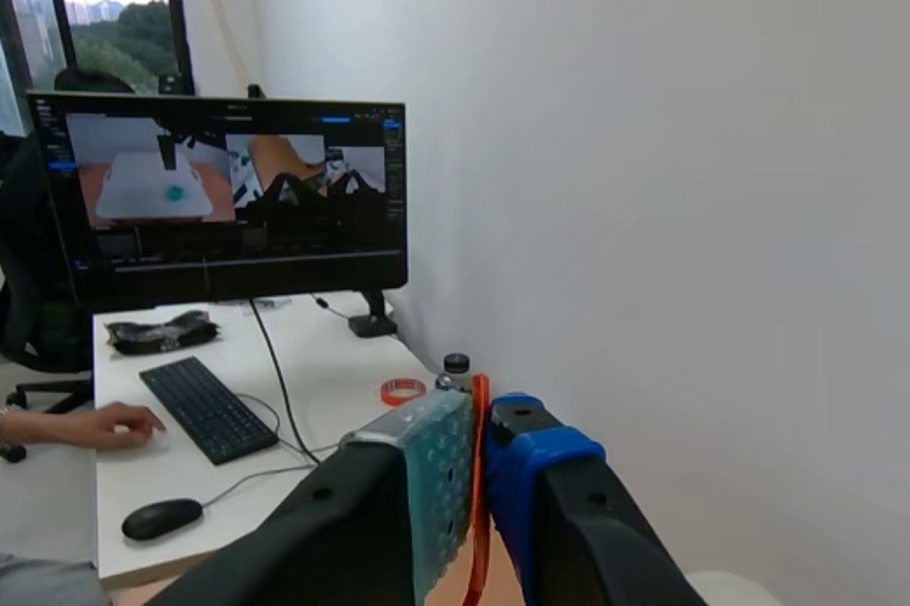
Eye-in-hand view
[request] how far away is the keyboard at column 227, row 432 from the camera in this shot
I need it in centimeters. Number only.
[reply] 121.0
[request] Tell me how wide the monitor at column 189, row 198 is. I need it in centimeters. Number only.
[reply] 36.4
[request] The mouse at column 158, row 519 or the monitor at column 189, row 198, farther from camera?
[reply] monitor
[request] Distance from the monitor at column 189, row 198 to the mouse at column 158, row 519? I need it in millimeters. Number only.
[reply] 609
